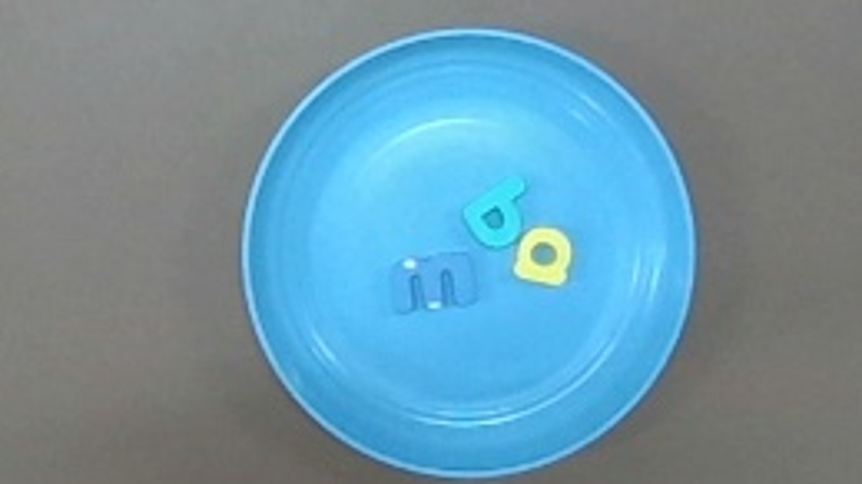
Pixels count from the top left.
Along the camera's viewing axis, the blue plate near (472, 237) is 58 cm out.
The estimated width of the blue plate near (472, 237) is 20 cm.
